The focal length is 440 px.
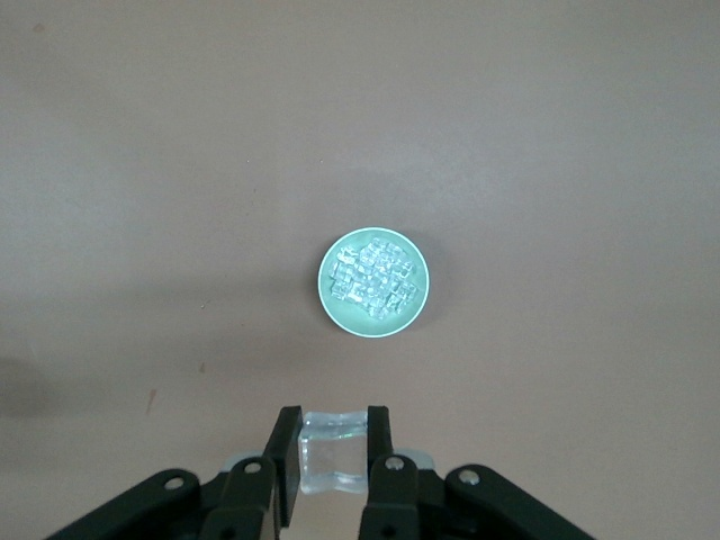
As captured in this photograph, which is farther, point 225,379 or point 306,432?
point 225,379

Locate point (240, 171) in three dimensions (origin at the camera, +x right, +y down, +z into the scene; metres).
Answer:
(-0.158, -0.130, 0.561)

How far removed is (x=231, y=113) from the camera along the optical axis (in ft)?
1.813

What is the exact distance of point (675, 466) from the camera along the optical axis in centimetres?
61.7

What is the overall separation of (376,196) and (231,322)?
0.256 m

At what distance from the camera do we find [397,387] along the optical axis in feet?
1.961

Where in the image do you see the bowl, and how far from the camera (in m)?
[327, 285], 0.538 m

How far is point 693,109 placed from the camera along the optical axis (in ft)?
1.833

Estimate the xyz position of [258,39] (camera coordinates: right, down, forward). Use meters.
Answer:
(-0.131, -0.291, 0.543)

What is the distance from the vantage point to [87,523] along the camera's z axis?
94mm

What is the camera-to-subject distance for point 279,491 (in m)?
0.122

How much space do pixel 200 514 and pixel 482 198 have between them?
20.70 inches

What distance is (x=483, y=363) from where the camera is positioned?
1.953 feet

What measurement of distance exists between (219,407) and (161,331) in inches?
5.17

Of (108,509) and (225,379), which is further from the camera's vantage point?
(225,379)

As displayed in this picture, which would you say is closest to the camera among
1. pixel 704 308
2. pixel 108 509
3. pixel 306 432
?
pixel 108 509

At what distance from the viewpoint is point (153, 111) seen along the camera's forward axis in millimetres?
551

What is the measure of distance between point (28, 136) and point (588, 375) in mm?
808
